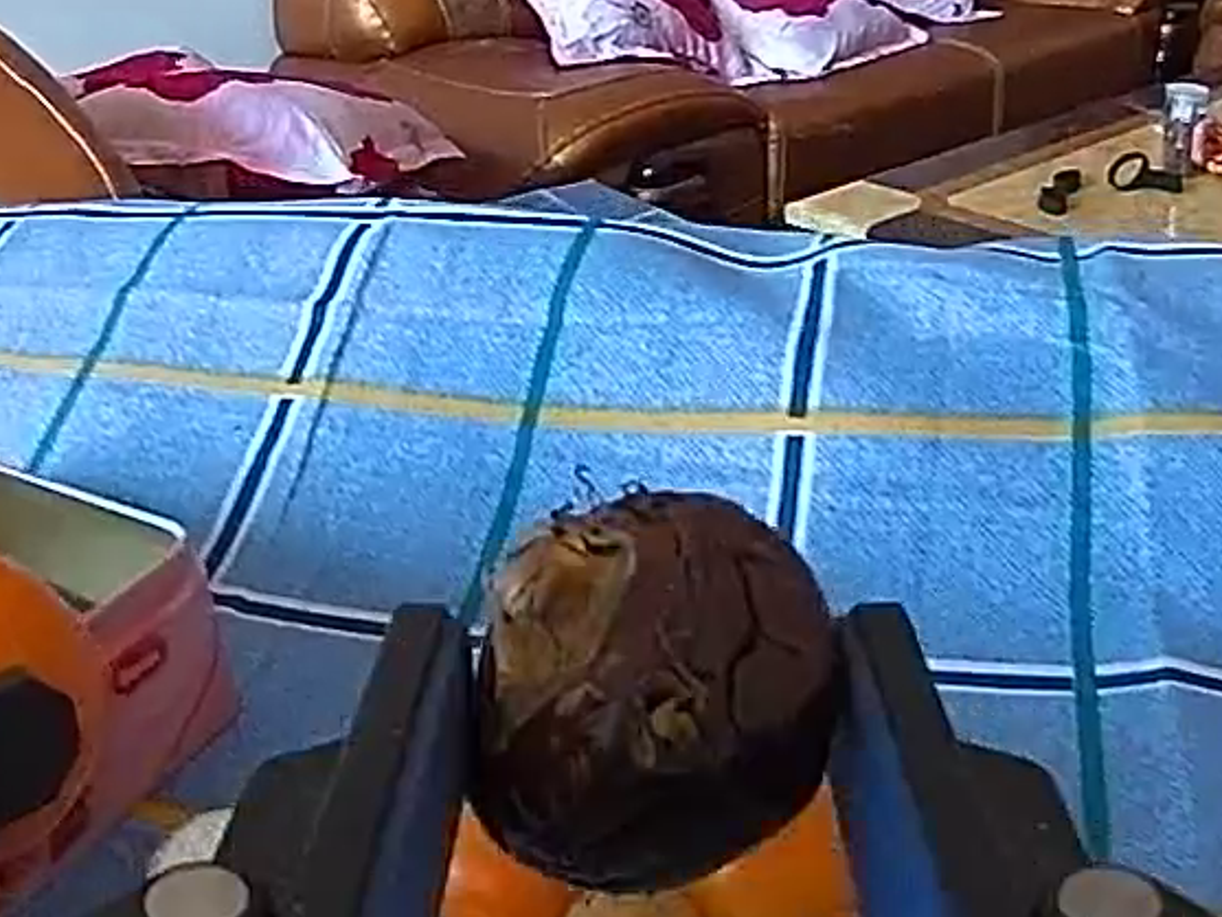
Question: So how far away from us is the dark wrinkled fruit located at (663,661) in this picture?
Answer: ~105 mm

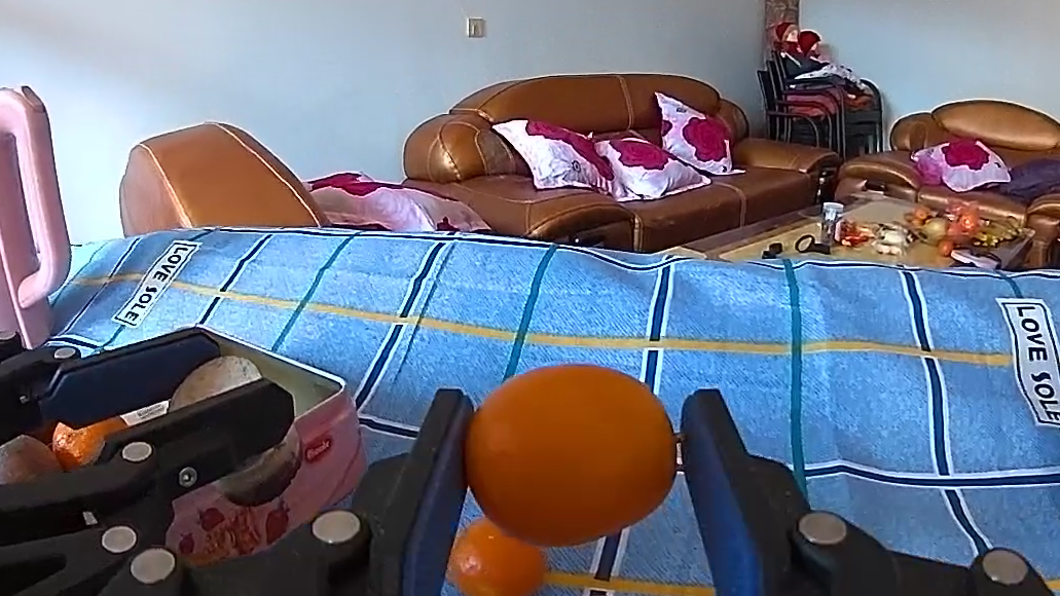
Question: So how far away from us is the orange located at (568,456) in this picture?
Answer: ~104 mm

